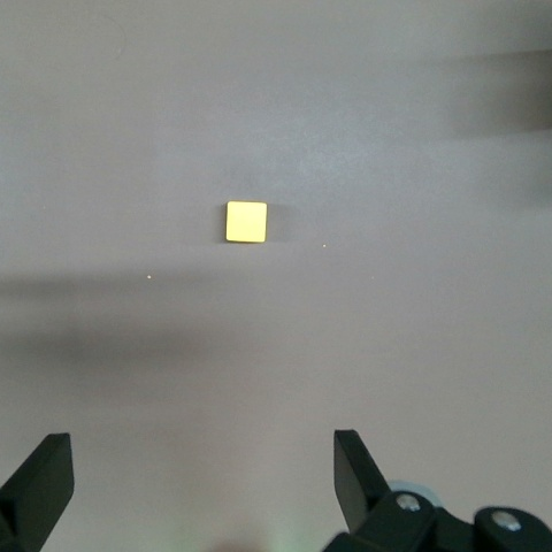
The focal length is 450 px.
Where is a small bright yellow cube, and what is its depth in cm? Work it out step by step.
Position in the image: (246, 215)
Opposite edges: (246, 201), (246, 242)
Apparent size = 242 - 201 = 41 px
Actual size: about 5.1 cm
Depth = focal length * actual size / apparent size = 450 * 5.1 / 41 = 56.0 cm
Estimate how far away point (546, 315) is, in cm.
62.5
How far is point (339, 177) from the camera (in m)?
0.60
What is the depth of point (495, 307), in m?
0.62
